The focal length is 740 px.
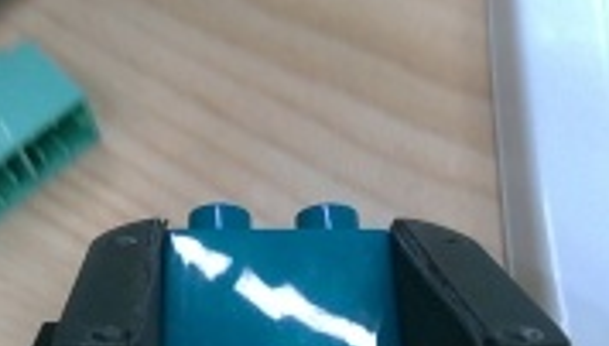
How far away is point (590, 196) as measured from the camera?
0.440 ft

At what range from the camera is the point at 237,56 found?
0.16 metres

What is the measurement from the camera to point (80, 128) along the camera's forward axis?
0.14m

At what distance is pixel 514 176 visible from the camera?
0.464 ft

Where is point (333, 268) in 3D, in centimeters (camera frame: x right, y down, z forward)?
(0.4, 1.3, 9.7)

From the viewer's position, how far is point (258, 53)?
0.16m

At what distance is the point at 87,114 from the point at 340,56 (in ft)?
0.18

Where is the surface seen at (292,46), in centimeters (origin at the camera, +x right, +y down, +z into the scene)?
(-0.3, -2.7, 16.1)

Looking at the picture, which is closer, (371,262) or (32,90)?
(371,262)

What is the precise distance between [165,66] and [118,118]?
0.052 feet

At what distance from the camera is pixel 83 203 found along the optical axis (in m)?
0.14

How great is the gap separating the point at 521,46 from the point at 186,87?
0.217ft

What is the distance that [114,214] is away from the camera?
0.14 metres

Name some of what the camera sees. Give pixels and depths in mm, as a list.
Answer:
- dark teal brick (278, 310): 94 mm

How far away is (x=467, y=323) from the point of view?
0.08m

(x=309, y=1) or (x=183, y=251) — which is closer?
(x=183, y=251)

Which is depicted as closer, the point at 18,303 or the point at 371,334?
the point at 371,334

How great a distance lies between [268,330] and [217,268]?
0.01m
